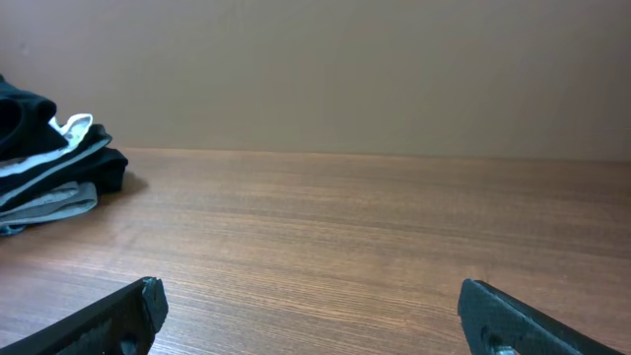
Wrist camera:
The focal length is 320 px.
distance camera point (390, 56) 0.534 m
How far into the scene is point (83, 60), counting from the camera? 0.689 m
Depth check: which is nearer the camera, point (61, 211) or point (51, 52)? point (61, 211)
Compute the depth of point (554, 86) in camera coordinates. 0.495 m
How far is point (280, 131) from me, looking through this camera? 0.654 m
